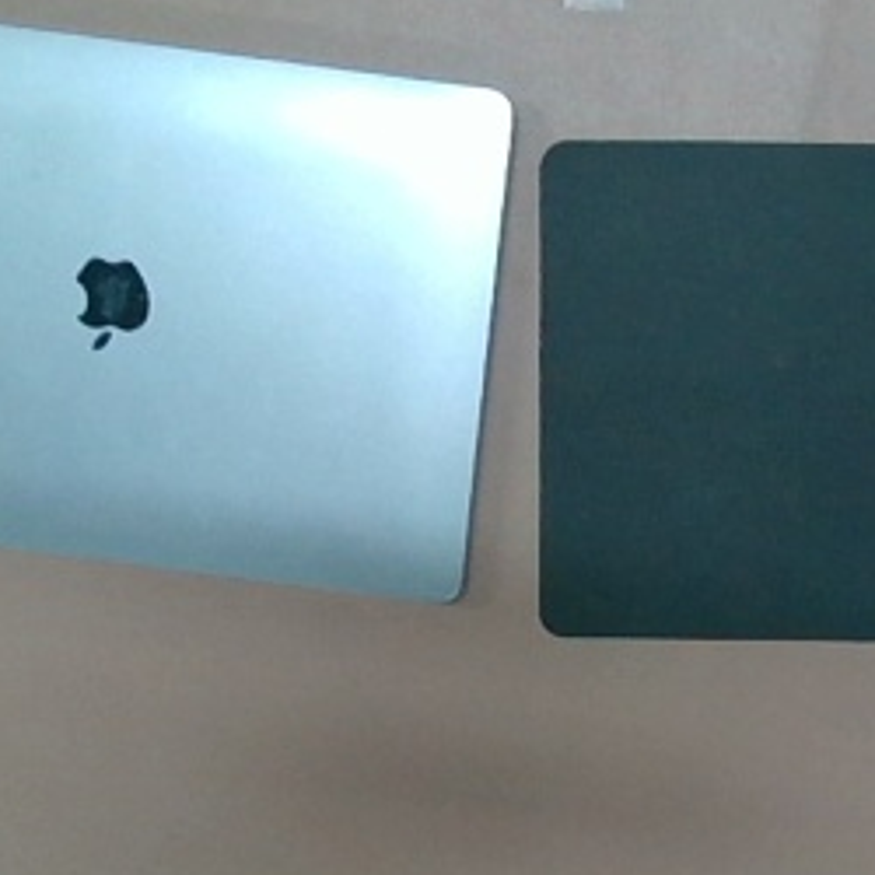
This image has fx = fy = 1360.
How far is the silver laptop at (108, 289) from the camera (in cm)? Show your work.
Physical size ≈ 21.0 cm
Endpoints: (75, 556), (140, 45)
Size in the image = sqrt((140 - 75)^2 + (556 - 45)^2) = 515 px
Distance from the camera = focal length * physical size / size in the image = 1360 * 21.0 / 515 = 55.5 cm
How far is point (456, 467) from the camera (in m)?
0.567
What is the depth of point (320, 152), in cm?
53.9
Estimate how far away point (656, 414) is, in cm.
57.1
